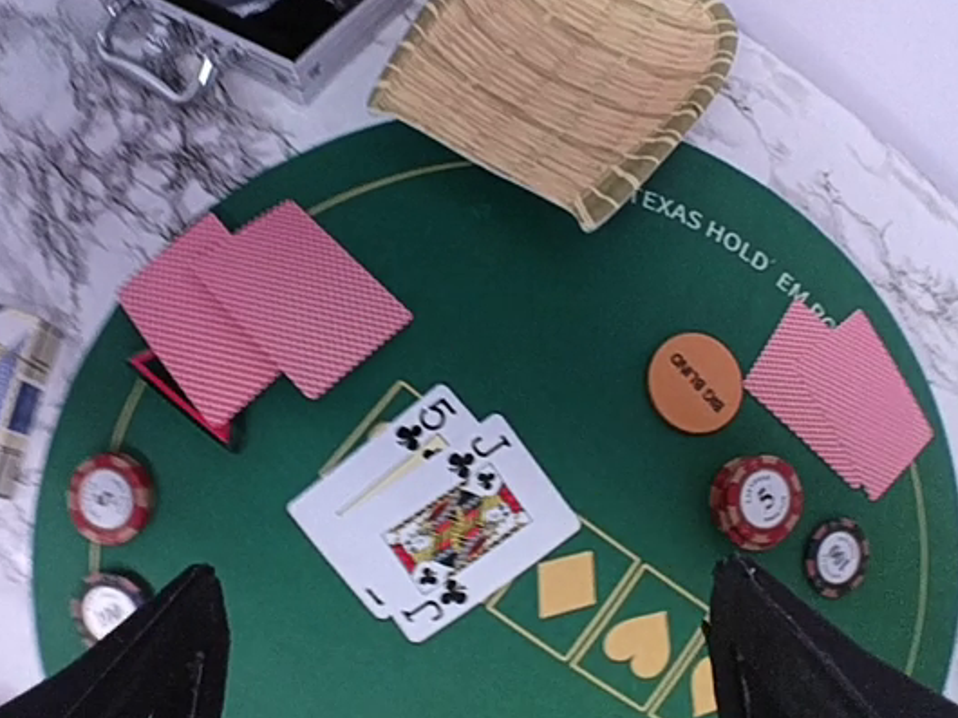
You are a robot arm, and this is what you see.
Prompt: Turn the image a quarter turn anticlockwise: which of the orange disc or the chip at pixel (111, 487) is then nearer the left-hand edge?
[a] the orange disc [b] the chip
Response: a

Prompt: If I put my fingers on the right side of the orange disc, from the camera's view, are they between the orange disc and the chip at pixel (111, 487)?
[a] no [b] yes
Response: a

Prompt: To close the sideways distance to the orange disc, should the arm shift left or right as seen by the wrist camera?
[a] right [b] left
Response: a

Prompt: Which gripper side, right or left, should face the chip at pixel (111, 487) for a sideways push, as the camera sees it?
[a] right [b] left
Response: b

